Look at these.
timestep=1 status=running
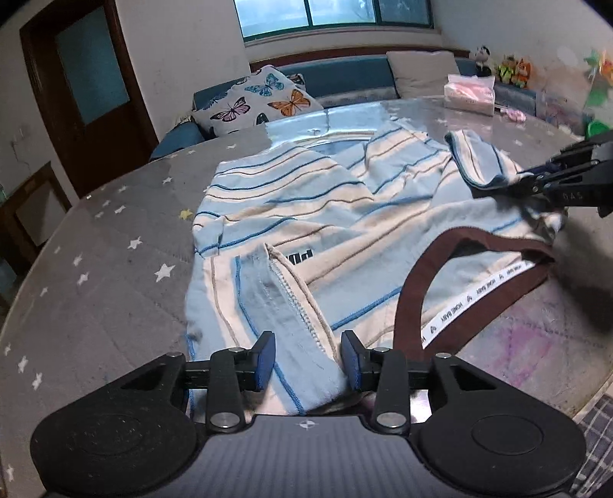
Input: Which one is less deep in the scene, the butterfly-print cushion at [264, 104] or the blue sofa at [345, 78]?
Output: The butterfly-print cushion, I think.
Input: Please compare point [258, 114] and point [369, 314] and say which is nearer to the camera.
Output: It looks like point [369, 314] is nearer.
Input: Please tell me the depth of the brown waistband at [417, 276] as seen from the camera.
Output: Its depth is about 0.2 m.
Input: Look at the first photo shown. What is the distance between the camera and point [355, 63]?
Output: About 1.6 m.
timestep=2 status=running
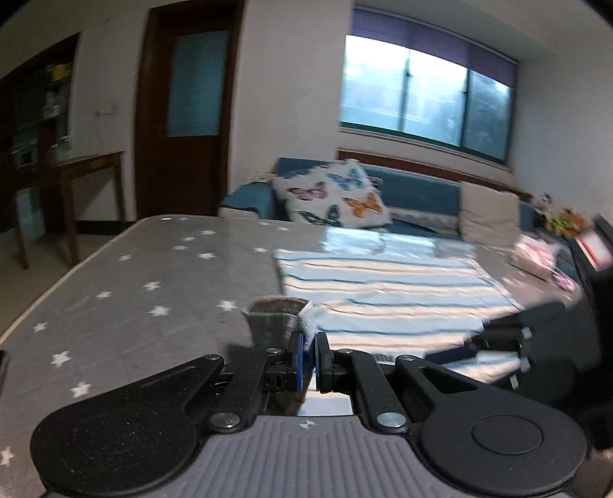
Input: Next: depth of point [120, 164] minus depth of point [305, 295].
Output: That's about 1.5 m.
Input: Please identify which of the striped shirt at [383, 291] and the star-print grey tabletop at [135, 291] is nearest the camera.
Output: That's the star-print grey tabletop.
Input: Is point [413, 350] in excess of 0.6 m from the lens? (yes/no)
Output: No
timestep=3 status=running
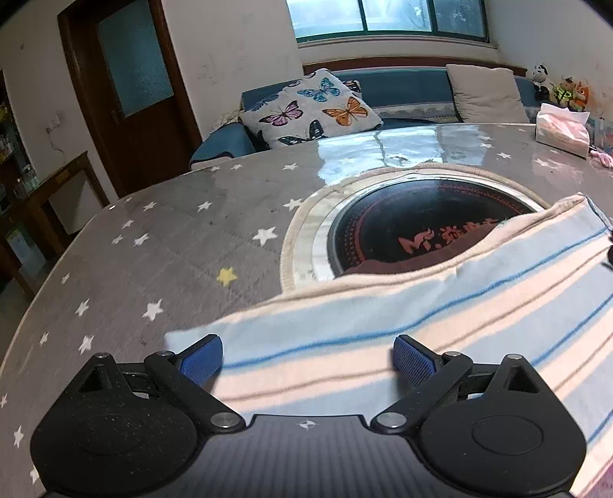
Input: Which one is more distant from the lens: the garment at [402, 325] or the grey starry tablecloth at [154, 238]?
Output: The grey starry tablecloth, by depth.
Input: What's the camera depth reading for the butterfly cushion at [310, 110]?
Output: Roughly 1.3 m.
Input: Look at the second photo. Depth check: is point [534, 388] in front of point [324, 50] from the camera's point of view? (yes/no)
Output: Yes
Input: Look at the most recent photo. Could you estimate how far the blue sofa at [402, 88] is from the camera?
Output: Its depth is about 1.5 m.
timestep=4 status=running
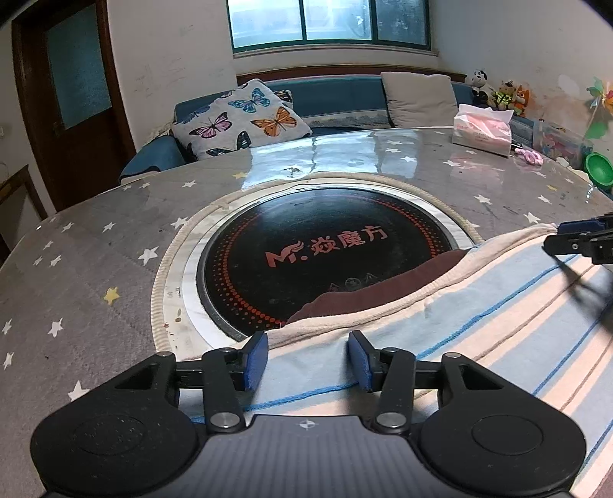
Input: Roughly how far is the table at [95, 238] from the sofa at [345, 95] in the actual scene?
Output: Straight line: 1.8 m.
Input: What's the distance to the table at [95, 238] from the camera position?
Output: Roughly 0.3 m from the viewpoint.
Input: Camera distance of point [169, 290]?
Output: The depth is 0.2 m.
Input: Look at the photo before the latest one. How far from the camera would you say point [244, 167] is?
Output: I'd estimate 0.4 m.
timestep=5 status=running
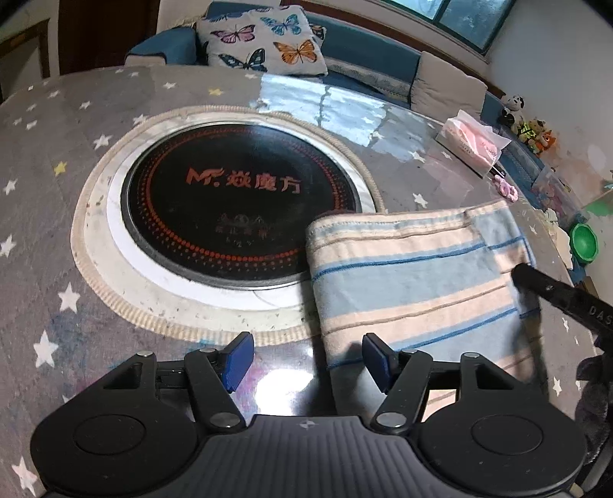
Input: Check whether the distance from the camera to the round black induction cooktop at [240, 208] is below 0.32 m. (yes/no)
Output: Yes
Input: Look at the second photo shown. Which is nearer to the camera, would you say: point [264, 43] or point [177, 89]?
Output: I'd say point [264, 43].
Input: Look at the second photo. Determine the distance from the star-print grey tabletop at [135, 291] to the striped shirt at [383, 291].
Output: Around 0.4 m, point to point.
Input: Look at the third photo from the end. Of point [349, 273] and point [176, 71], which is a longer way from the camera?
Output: Point [176, 71] is the farther one.
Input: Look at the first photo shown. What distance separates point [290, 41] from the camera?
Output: About 1.9 m from the camera.
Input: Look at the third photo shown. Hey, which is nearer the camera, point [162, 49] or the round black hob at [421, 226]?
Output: It looks like the round black hob at [421, 226] is nearer.
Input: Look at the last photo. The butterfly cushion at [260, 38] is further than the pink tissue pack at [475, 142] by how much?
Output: Around 0.6 m, I think.
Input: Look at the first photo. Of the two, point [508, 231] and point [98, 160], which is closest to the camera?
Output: Closer: point [508, 231]
